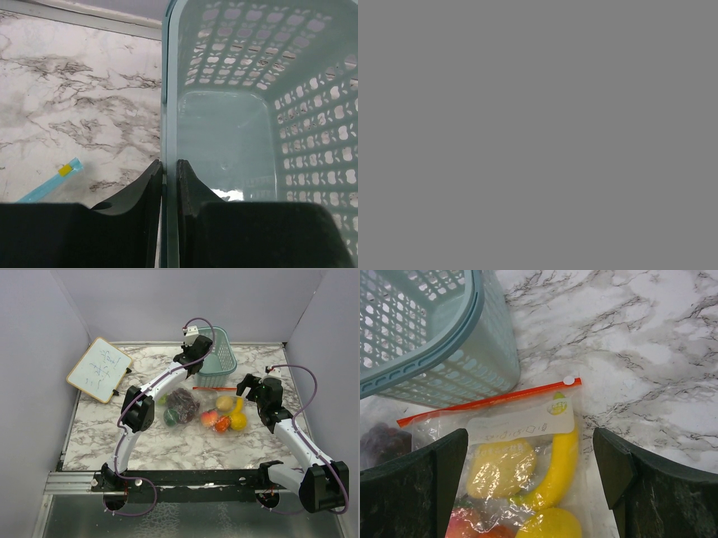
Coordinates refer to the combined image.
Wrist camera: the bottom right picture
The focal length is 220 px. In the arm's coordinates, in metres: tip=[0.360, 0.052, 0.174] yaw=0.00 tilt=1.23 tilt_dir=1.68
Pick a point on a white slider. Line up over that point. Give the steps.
White slider: pixel (568, 380)
Where the gripper would land: (562, 451)
Gap right in the picture: about 0.007 m
Gap up in the picture: about 0.106 m
Picture right, in the arm's axes = (cos(yaw), sin(yaw)) = (cos(0.00), sin(0.00)) = (1.000, 0.000)
Picture up, in the arm's axes = (-sin(yaw), cos(yaw)) = (0.000, 1.000)
Move = gap right * picture right + gap up * picture up = 0.007 * (1.000, 0.000) + 0.106 * (0.000, 1.000) = (0.007, 0.106) m
Target = tip + move = (0.360, 0.052) + (0.007, 0.106) = (0.367, 0.158) m
Length of the move = sqrt(0.007^2 + 0.106^2) = 0.106 m
Lined up to begin with (within 0.02 m)? 0.106 >= 0.02, so no
